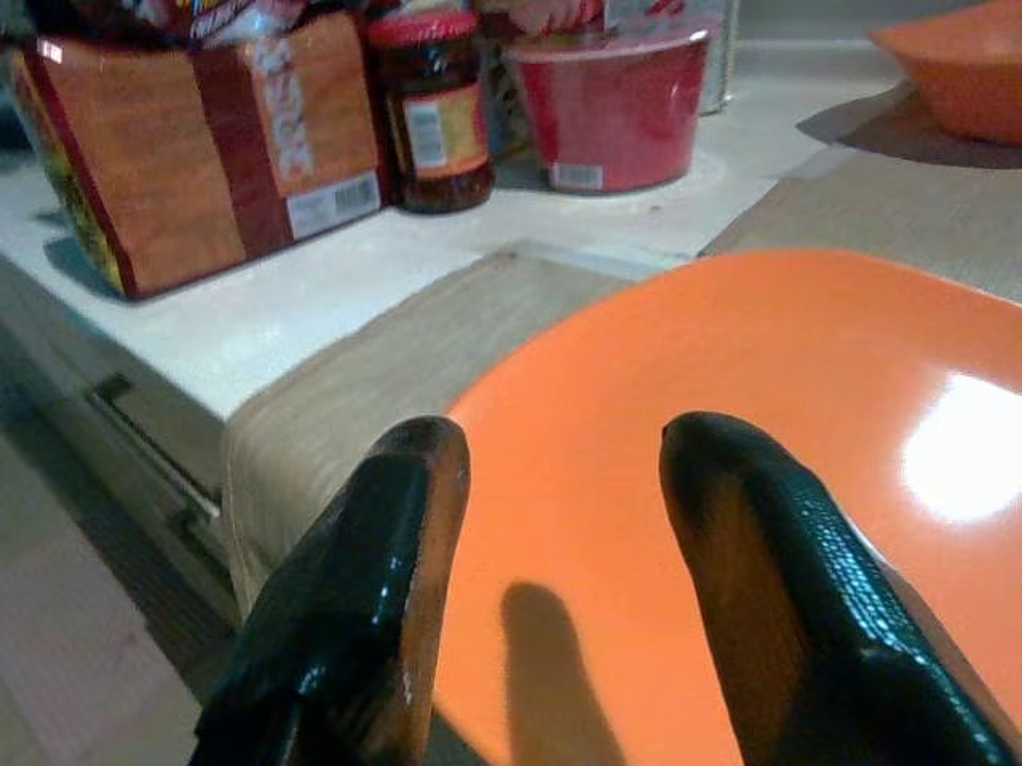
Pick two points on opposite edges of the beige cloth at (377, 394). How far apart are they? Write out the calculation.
Actual span ≈ 18.5 cm
Opposite edges: (223, 527), (534, 259)
Span in the image = √((534 - 223)² + (527 - 259)²) = 411 px
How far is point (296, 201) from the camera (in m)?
0.367
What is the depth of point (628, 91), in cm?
35.9
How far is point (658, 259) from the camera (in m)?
0.320
